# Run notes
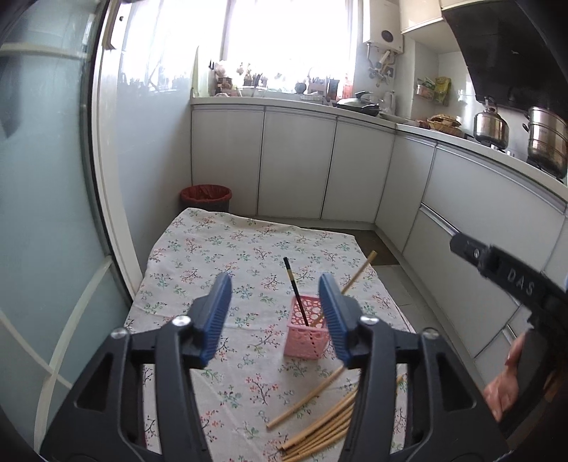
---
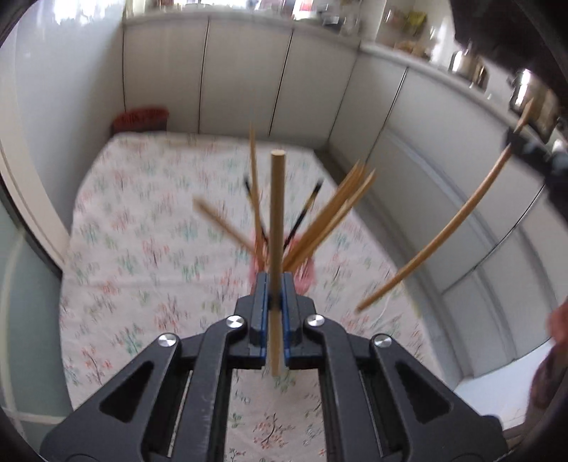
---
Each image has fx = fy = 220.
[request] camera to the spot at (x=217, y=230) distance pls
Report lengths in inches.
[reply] around 15.2 in
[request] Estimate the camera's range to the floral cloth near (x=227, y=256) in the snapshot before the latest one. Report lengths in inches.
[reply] around 22.9 in
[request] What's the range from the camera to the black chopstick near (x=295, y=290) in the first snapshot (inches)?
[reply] around 13.9 in
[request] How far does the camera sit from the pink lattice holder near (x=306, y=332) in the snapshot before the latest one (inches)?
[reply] around 11.9 in
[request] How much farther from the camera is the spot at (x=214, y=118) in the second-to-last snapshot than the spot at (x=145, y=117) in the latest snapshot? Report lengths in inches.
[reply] 9.4 in
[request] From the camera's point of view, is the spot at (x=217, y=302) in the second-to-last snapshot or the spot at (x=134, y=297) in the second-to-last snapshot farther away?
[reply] the spot at (x=134, y=297) in the second-to-last snapshot
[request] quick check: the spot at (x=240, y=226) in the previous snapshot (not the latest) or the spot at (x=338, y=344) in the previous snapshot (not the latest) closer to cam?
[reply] the spot at (x=338, y=344) in the previous snapshot (not the latest)
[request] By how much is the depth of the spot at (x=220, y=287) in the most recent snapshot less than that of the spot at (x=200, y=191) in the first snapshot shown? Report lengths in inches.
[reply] 32.0 in
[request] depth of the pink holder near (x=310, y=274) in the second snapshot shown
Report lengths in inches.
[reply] around 9.8 in
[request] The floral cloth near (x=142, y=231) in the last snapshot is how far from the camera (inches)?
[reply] around 13.5 in
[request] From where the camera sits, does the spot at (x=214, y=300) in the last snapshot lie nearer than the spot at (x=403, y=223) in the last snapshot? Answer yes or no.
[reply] yes
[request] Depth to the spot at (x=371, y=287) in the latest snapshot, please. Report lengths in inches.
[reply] around 14.1 in
